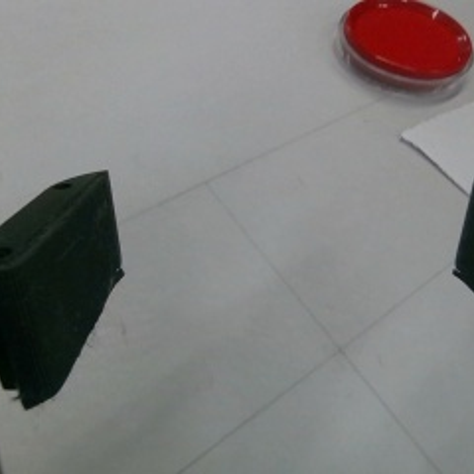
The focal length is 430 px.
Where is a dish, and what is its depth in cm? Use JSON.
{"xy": [405, 40], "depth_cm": 24.9}
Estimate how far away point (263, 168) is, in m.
0.20
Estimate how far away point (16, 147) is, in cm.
19.2
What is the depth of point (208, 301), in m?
0.16
